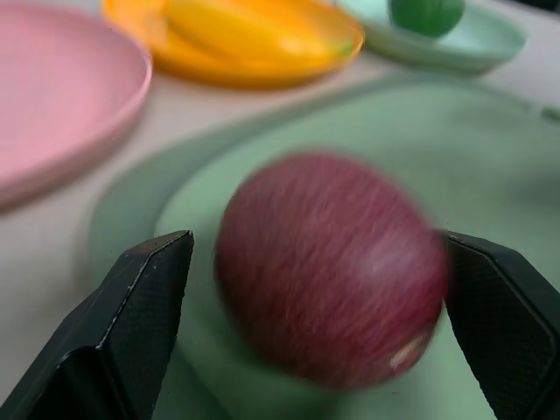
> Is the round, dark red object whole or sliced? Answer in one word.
Whole
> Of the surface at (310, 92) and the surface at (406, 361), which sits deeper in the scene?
the surface at (310, 92)
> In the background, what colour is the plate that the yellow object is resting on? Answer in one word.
Orange
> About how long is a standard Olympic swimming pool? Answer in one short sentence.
A standard Olympic swimming pool is 50 metres long.
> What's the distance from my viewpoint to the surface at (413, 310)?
about 7.4 cm
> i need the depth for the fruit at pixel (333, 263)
about 7.3 cm
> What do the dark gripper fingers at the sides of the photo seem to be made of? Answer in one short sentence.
They seem to be made of dark plastic or rubber.
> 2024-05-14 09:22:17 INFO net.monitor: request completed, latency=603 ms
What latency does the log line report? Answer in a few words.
603 ms
